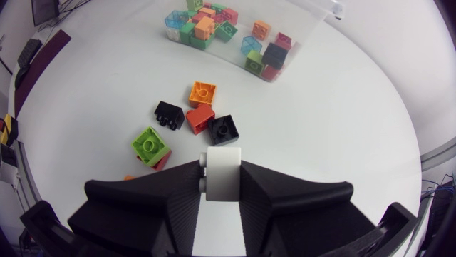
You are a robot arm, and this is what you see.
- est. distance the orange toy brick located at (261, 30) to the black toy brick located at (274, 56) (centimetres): 4.4
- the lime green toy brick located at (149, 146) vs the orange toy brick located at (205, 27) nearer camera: lime green toy brick
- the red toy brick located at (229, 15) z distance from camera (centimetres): 17.8
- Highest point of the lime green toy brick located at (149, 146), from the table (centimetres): 4.5
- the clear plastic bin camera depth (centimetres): 18.8
